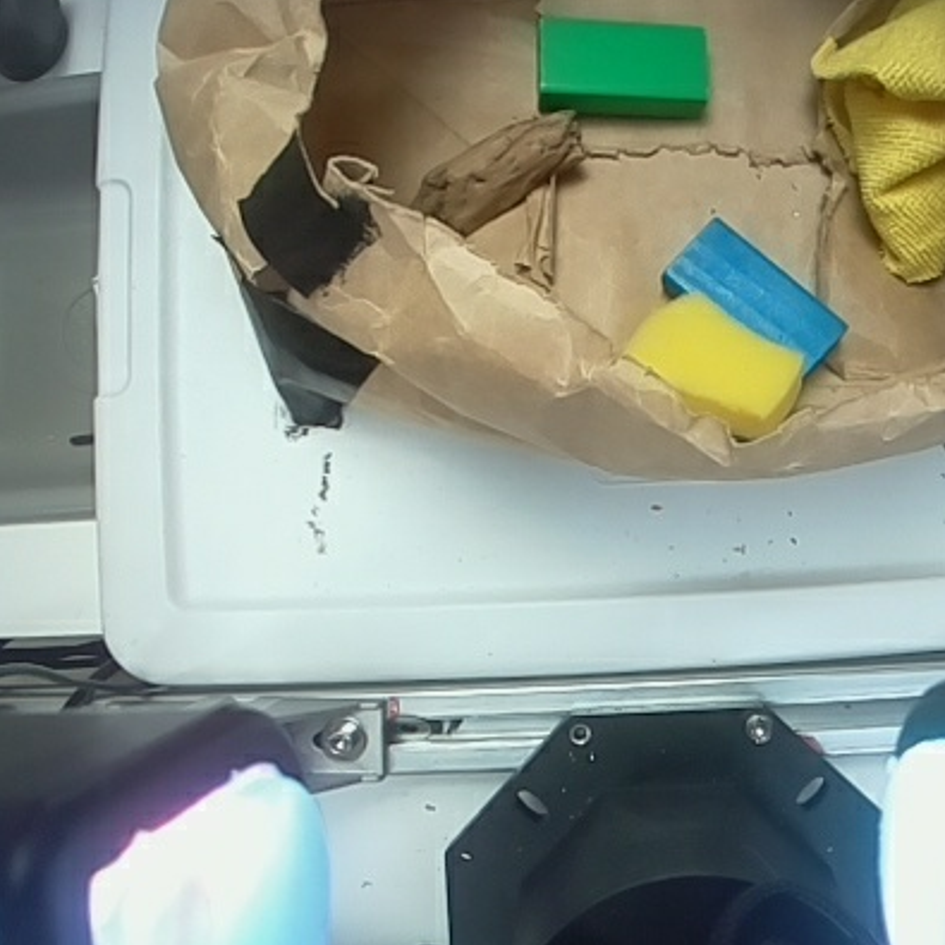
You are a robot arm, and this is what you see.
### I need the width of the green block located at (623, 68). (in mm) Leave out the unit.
33

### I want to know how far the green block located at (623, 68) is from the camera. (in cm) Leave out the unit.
27.7

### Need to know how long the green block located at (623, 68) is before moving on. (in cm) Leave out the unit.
6.1

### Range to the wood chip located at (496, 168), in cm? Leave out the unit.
27.4

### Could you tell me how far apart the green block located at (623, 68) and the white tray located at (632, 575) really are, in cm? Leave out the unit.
18.1

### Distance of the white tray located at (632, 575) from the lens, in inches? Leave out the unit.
11.1

